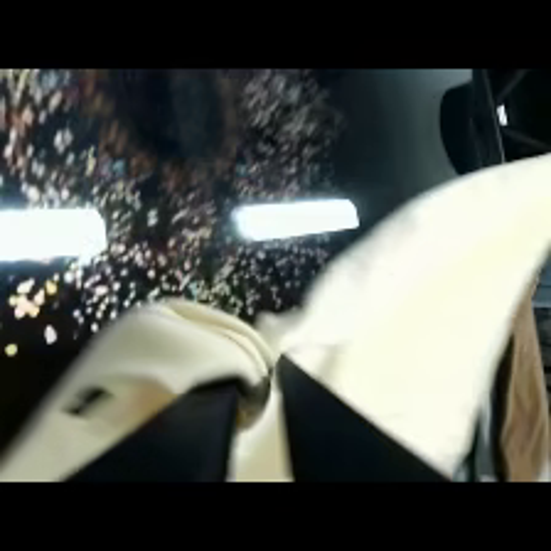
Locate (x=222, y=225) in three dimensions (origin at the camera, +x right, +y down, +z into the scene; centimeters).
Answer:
(-3.2, -5.5, 54.5)

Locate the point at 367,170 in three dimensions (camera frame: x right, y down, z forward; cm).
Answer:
(13.7, -14.1, 73.0)

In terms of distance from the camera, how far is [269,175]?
23.58 inches

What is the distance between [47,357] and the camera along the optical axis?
410mm

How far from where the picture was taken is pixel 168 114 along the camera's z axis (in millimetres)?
515

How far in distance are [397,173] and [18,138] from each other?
1.681ft

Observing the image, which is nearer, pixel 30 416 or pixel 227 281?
pixel 30 416

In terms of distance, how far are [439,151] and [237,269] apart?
474mm

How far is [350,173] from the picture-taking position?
2.308 ft

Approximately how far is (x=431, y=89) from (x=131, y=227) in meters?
0.601

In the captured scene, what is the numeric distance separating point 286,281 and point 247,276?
0.184ft

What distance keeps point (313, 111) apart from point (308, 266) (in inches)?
7.13

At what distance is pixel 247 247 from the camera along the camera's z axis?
22.21 inches

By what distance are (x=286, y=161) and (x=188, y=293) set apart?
0.660 feet

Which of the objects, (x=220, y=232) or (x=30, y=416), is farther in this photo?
(x=220, y=232)

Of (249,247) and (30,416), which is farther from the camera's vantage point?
(249,247)

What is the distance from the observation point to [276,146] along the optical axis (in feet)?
2.009

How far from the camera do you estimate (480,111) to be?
1008 millimetres

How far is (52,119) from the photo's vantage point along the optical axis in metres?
0.435

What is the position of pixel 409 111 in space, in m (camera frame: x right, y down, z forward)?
(0.213, -0.242, 0.825)

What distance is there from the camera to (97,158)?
45.8cm
